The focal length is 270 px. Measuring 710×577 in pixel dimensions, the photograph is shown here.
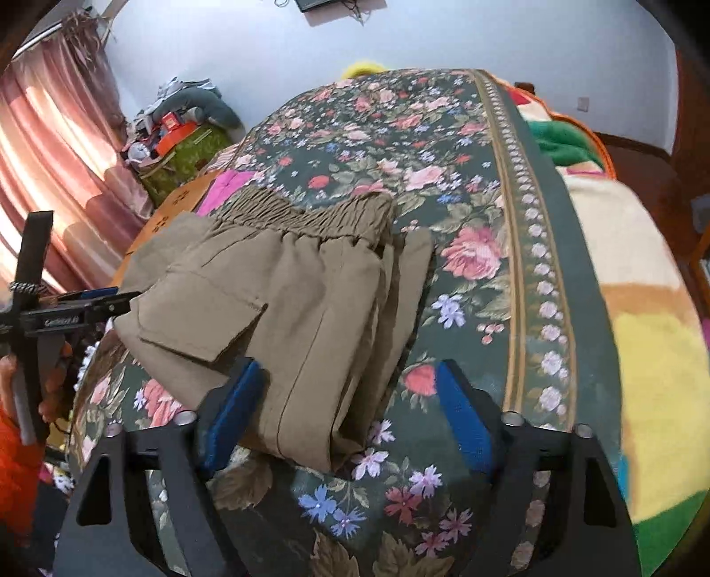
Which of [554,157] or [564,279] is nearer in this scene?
[564,279]

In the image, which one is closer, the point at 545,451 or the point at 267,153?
the point at 545,451

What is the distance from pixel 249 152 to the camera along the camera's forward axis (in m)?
0.645

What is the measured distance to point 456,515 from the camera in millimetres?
71

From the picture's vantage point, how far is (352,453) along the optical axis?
99 millimetres

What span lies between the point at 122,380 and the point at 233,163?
0.680m

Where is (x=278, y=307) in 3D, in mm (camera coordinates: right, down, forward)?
(-36, 6, 140)

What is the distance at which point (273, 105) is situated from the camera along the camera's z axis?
134.9cm

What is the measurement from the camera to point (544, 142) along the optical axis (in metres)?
0.238

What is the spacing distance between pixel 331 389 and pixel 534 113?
1.587ft

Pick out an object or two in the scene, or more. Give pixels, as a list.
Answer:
- colourful striped blanket (644, 333)

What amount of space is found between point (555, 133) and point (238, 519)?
1.538ft

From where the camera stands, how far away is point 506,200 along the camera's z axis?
0.198 m

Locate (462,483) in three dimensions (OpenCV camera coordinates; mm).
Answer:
(45, 73, 81)

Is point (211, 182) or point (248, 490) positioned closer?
point (248, 490)

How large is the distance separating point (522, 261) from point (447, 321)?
73 millimetres

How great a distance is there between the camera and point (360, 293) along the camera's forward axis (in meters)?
0.144

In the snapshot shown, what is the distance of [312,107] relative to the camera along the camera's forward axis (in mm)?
633
